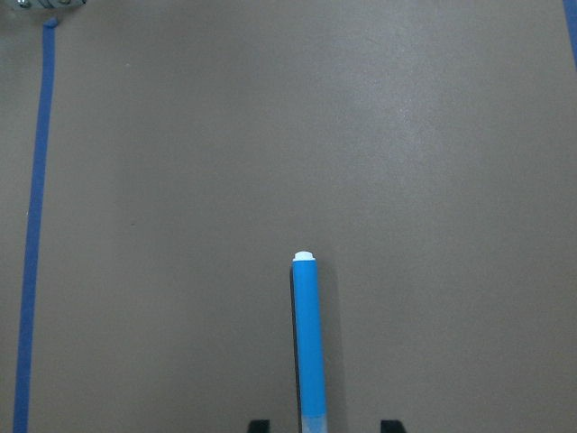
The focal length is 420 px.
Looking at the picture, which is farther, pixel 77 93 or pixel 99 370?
pixel 77 93

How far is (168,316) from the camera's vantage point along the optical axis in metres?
0.284

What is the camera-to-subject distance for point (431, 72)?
0.306 metres

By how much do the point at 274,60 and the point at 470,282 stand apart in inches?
8.41

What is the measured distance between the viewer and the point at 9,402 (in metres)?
0.280

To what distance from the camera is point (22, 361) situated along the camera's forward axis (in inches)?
11.25

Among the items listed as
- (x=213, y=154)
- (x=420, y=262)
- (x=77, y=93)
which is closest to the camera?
(x=420, y=262)

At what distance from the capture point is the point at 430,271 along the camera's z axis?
276mm

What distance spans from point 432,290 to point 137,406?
208 millimetres

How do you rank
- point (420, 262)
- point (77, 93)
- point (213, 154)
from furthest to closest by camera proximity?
point (77, 93)
point (213, 154)
point (420, 262)

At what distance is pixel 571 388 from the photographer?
0.831 feet

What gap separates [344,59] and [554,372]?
0.254 meters

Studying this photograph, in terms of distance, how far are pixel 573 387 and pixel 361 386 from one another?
0.129 metres

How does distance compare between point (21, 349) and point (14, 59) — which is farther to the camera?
point (14, 59)

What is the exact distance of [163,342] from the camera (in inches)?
11.04

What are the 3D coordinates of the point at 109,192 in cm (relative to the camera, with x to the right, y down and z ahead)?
(-13.3, -1.6, 30.7)

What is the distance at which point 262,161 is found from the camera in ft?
0.993

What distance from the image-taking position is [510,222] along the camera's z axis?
278mm

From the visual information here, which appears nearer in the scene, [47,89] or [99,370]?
[99,370]

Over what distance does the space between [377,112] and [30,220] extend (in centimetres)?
26.8

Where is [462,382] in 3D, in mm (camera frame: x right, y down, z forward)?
(109, 105, 260)

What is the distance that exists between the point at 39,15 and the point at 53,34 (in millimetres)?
16

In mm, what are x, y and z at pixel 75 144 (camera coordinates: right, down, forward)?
(-164, -54, 318)
